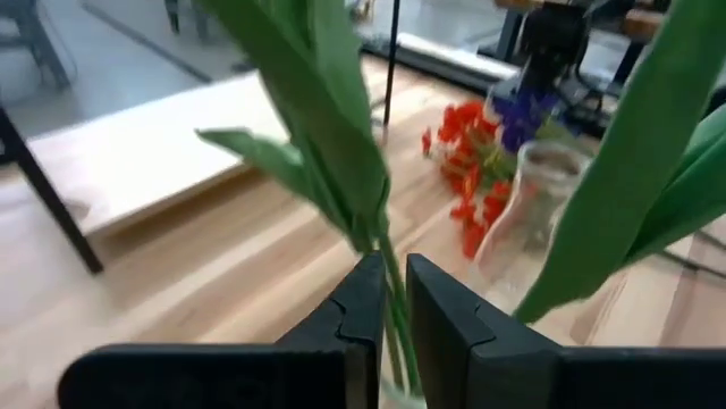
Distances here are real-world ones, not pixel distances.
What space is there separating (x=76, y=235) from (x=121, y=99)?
266.1 centimetres

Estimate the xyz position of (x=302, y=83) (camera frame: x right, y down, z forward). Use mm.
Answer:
(-17, -33, 97)

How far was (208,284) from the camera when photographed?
322 millimetres

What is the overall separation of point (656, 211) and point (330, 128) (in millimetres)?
82

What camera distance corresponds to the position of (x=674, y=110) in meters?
0.07

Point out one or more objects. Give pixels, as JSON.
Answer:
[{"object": "tulip stem", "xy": [395, 298]}]

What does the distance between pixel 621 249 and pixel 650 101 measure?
32 mm

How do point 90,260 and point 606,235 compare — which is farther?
point 90,260

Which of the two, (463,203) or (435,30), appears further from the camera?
(435,30)

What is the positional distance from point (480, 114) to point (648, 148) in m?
0.45

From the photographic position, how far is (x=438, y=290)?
0.08 meters

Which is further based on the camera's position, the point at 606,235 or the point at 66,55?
the point at 66,55

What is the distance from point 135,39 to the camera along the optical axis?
3.27m

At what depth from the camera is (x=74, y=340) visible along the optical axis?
0.28 metres

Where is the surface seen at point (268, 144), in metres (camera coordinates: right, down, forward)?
(-0.041, -0.026, 0.154)

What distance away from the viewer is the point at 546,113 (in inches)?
20.29

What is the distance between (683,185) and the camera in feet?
0.25

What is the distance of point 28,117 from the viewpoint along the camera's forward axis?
2202mm
